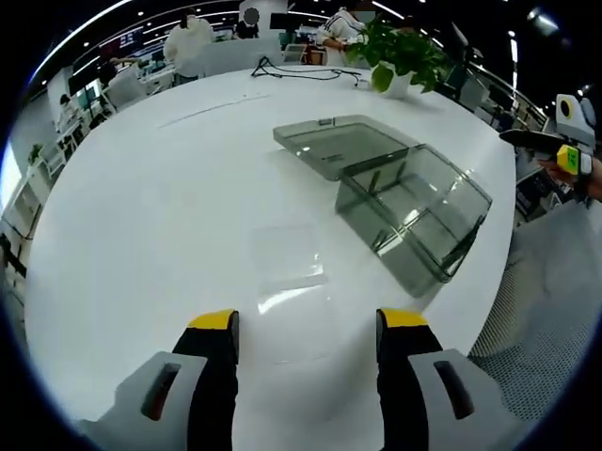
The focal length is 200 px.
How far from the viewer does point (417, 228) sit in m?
0.181

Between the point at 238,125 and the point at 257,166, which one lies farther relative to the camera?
the point at 238,125

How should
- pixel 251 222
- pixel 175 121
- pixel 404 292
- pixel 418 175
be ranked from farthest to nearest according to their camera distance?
1. pixel 175 121
2. pixel 418 175
3. pixel 251 222
4. pixel 404 292

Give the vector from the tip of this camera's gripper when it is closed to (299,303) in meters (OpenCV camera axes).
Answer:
(-0.008, -0.003, 0.016)

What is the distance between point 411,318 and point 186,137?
37.4 centimetres

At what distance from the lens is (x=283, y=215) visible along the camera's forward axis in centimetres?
17.9

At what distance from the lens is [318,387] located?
95 mm

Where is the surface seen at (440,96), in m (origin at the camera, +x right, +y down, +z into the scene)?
(1.113, -1.063, 1.090)

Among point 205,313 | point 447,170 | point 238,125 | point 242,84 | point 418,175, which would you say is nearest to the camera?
point 205,313

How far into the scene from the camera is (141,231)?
15.3 cm

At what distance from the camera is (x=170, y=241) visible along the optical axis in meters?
0.151

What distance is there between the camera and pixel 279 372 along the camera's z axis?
100 mm

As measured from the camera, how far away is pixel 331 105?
0.387 m

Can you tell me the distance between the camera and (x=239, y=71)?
28.13 inches

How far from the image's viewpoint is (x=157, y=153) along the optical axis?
24.1 cm

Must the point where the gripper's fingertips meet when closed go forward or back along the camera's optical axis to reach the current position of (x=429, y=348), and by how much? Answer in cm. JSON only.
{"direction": "back", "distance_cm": 5.3}

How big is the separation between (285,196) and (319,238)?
0.186 ft

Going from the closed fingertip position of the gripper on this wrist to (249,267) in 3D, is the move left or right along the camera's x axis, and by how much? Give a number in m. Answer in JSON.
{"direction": "left", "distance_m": 0.046}

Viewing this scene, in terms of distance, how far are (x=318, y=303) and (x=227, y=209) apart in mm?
120

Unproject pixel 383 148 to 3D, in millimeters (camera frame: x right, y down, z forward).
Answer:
(97, -96, 223)

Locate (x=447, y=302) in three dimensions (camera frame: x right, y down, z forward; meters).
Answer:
(0.125, 0.068, 0.133)

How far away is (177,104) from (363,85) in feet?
2.029

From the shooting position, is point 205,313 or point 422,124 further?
point 422,124

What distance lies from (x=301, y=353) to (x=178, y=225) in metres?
0.156

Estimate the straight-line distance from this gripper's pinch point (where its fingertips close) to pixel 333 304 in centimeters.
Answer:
2.3

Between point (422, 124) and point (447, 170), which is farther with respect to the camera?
point (422, 124)

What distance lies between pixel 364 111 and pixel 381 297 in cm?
41.1
